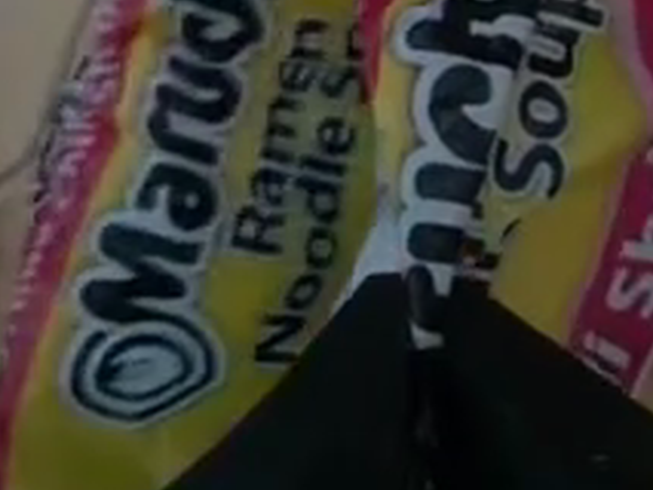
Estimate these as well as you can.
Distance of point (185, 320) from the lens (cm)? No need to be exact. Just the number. 12
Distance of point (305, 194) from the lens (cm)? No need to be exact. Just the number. 12
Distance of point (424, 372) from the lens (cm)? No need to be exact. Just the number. 9
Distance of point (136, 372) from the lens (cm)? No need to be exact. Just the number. 12
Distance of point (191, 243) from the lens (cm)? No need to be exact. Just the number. 12
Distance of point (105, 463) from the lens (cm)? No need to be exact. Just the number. 12
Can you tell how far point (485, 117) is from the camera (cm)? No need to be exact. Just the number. 11
